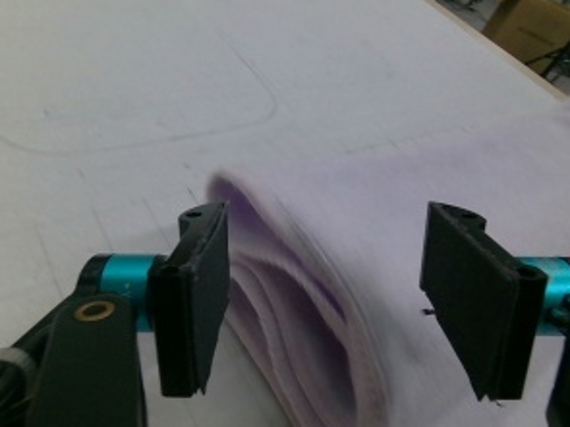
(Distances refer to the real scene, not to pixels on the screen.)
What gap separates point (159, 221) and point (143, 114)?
0.216ft

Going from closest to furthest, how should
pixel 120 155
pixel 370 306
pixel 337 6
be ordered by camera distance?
pixel 370 306 → pixel 120 155 → pixel 337 6

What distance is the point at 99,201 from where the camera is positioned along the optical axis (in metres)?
0.161

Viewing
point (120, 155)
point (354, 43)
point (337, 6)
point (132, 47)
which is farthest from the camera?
point (337, 6)

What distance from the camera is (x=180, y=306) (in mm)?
69

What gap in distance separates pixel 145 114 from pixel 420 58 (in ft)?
0.869

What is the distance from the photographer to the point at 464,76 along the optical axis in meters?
0.373

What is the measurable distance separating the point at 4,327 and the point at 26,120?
9.5cm

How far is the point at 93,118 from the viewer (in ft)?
0.622

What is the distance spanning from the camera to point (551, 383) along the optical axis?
0.173m

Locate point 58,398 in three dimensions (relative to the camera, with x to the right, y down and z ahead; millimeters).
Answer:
(-26, 22, 49)

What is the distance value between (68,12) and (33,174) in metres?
0.132

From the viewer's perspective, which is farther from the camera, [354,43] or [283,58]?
[354,43]

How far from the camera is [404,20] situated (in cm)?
42.4

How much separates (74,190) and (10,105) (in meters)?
0.055

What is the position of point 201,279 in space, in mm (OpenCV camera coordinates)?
(-15, 12, 74)

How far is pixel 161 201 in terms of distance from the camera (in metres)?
0.170

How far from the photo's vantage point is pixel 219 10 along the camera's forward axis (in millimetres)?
303

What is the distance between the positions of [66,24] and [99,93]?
0.210 ft

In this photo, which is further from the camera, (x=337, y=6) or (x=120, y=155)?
(x=337, y=6)

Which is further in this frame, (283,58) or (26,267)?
(283,58)

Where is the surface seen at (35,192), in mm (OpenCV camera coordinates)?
(-92, -8, 155)

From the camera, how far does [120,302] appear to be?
68 millimetres
